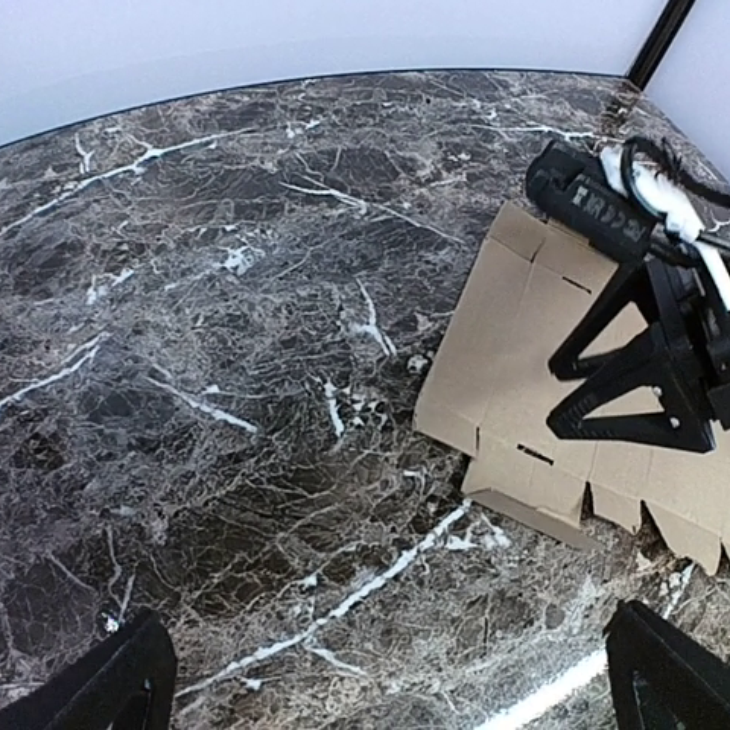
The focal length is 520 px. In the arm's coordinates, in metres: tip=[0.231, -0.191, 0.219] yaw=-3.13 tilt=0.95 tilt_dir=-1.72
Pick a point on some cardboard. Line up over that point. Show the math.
Cardboard: at (490, 394)
Going straight down, the gripper lands at: (314, 637)
Gap right in the image ≈ 0.121 m
Gap up in the image ≈ 0.166 m
Image right, in the arm's axes = (cos(yaw), sin(yaw)) = (cos(-3.13), sin(-3.13)) = (-1.000, -0.012)
Image up, in the arm's axes = (-sin(yaw), cos(yaw)) = (0.012, -1.000)
Move = gap right × image right + gap up × image up = 0.121 × (-1.000, -0.012) + 0.166 × (0.012, -1.000) = (-0.119, -0.167) m
Goal = tip + move = (0.231, -0.191) + (-0.119, -0.167) = (0.112, -0.358) m
Length of the move = √((-0.119)² + (-0.167)²) = 0.205 m
Lined up before the move (within 0.02 m)? 0.205 ≥ 0.02, so no
